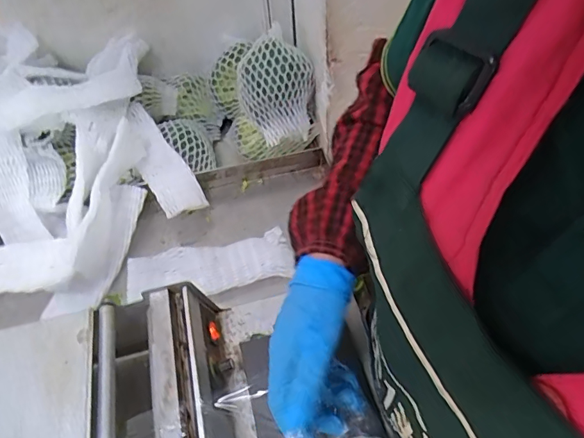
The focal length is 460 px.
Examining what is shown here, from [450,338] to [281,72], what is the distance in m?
0.56

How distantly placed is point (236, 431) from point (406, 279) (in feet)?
1.03

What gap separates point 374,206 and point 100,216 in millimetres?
467

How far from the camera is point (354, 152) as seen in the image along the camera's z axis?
1.362 feet

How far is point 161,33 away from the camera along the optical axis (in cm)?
78.7

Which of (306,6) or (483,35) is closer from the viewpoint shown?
(483,35)

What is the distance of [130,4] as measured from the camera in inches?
30.42

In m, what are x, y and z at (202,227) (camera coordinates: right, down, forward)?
(-0.133, 0.013, 0.682)

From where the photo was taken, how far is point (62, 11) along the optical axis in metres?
0.71

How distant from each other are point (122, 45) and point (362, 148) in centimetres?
54.2

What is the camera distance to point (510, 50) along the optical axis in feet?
0.65

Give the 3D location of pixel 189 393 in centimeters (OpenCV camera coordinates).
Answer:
(-9.3, 15.8, 41.5)

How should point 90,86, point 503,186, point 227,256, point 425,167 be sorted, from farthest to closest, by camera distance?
point 90,86 → point 227,256 → point 425,167 → point 503,186

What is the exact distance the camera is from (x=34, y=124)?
622 millimetres

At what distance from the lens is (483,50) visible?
0.674 feet

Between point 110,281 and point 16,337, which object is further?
point 110,281

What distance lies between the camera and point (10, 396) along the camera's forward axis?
42.3 centimetres

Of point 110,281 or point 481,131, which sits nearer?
point 481,131

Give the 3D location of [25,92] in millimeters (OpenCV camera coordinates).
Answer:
(-374, -177, 641)

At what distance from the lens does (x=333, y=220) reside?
1.250ft

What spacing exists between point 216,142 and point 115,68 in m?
0.21

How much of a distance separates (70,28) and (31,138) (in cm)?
21.6

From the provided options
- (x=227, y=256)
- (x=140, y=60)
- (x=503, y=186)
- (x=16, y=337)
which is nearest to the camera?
(x=503, y=186)
